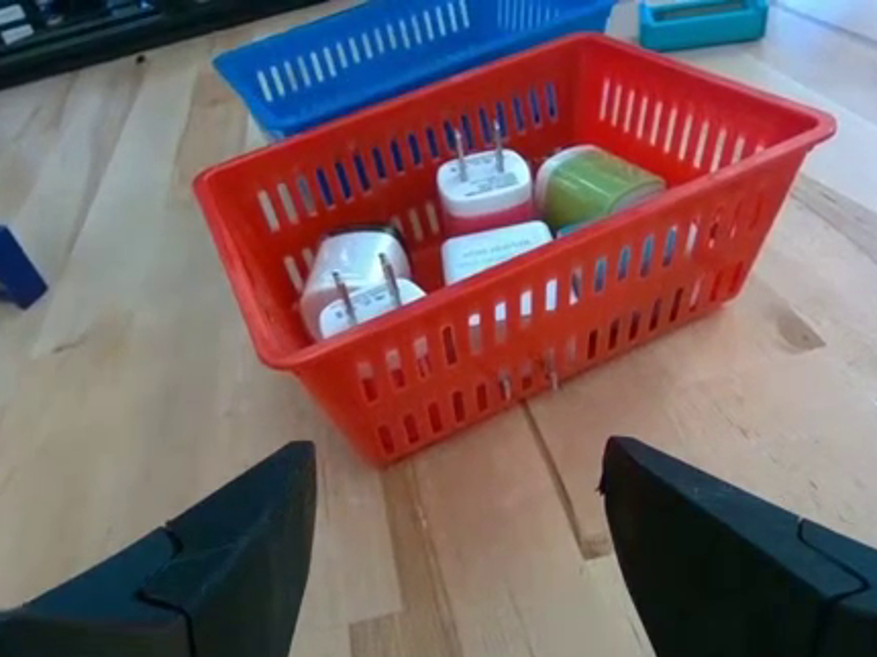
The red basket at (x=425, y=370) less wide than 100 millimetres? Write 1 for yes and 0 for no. 0
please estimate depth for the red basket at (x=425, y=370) 0.163 metres.
